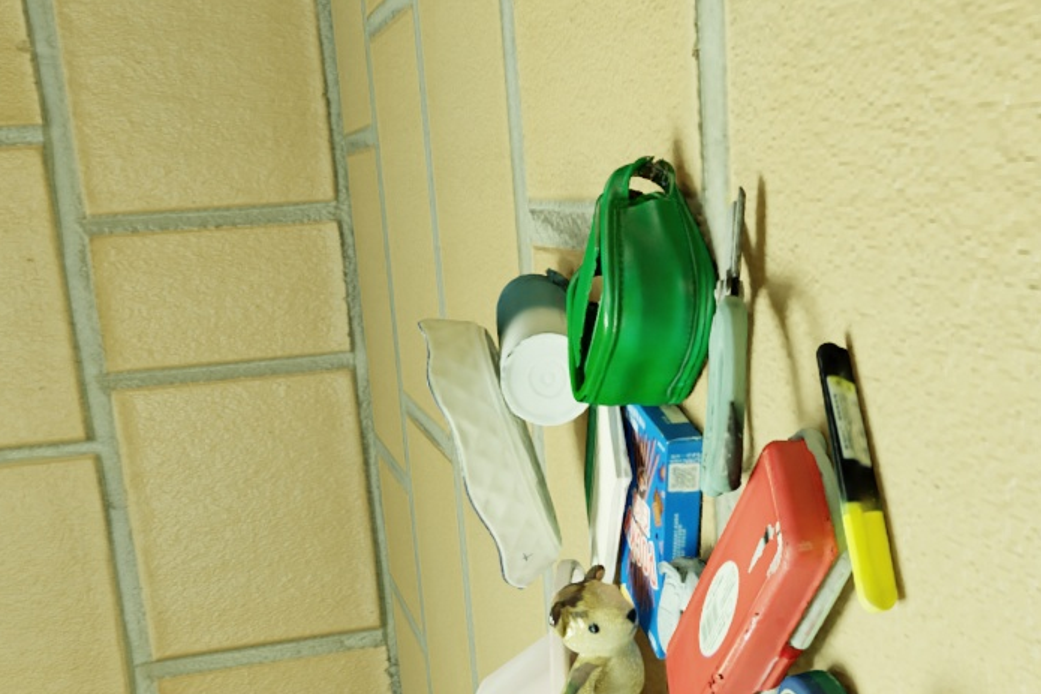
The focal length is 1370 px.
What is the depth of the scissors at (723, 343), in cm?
69.4
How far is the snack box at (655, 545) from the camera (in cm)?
88.7
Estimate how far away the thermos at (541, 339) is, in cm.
99.9
